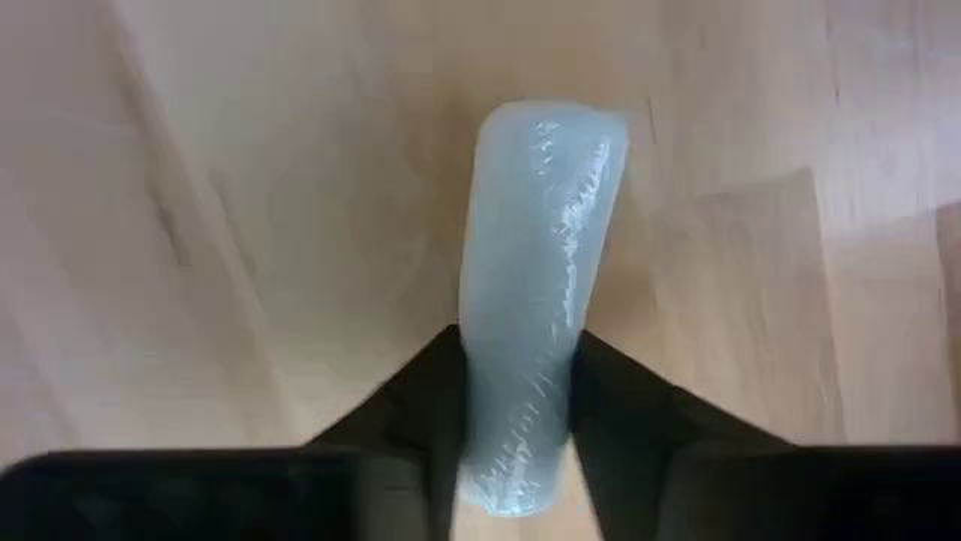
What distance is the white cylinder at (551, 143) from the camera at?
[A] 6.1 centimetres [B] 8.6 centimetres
B

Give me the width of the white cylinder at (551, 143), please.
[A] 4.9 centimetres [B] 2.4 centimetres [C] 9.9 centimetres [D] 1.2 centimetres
B

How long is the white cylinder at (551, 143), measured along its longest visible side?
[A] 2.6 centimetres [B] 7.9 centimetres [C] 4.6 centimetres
B

